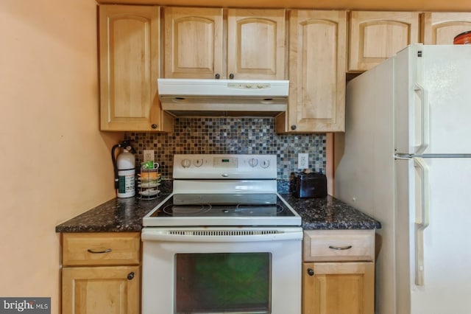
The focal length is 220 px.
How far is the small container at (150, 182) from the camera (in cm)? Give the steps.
Opposite edges: (149, 160), (147, 199)
True size ≈ 27.4 cm
Size in pixels = sqrt((149 - 147)^2 + (199 - 160)^2) = 39 px
Depth = focal length * true size / size in pixels = 220 * 27.4 / 39 = 154.6 cm
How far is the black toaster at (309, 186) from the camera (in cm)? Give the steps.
Opposite edges: (291, 185), (327, 185)
True size ≈ 25.9 cm
Size in pixels = 327 - 291 = 36 px
Depth = focal length * true size / size in pixels = 220 * 25.9 / 36 = 158.3 cm
